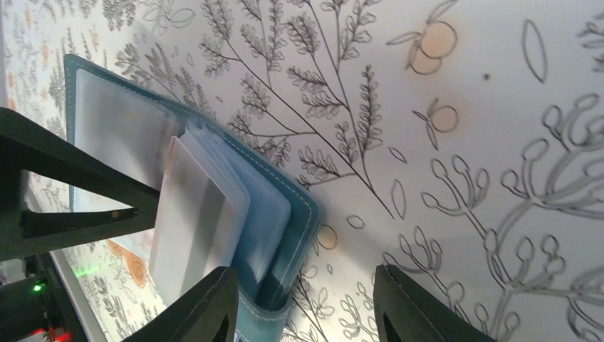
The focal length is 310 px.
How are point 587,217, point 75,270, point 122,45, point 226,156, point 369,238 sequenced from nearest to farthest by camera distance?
point 587,217 < point 369,238 < point 226,156 < point 122,45 < point 75,270

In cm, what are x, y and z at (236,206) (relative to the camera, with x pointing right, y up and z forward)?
(-2.4, -1.1, 10.8)

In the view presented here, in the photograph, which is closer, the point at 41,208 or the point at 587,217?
the point at 587,217

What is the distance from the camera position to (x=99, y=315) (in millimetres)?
285

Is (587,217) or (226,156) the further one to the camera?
(226,156)

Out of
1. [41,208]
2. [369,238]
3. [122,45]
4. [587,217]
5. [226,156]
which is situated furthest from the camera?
[41,208]

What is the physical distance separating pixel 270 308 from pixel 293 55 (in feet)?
0.307

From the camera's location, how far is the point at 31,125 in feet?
0.401

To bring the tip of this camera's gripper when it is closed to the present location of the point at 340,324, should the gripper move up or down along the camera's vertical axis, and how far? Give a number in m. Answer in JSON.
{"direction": "down", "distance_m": 0.021}

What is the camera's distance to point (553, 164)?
68 mm

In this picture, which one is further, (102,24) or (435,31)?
(102,24)

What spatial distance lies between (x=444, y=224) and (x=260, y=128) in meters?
0.076

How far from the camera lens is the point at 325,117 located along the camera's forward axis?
10.3cm

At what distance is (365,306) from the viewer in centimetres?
10.3

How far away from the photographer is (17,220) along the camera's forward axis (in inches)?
5.02

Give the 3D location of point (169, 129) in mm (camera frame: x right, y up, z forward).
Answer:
(-64, 21, 146)

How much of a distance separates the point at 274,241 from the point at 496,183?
7.0 centimetres

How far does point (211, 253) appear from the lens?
0.119 m

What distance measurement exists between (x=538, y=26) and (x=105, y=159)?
0.604ft

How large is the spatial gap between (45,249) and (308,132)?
0.133 meters

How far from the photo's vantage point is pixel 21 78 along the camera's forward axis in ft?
1.168

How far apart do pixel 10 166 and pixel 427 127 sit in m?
0.150

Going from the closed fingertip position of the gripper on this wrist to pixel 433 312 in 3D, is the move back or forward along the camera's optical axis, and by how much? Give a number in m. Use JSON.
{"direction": "back", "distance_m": 0.033}

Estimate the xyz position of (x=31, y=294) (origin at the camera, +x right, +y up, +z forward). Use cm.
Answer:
(-29.6, -13.1, 33.0)

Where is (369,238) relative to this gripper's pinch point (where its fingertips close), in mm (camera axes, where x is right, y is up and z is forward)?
(19, 13, 3)

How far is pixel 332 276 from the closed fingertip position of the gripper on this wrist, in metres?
0.017

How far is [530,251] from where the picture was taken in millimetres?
72
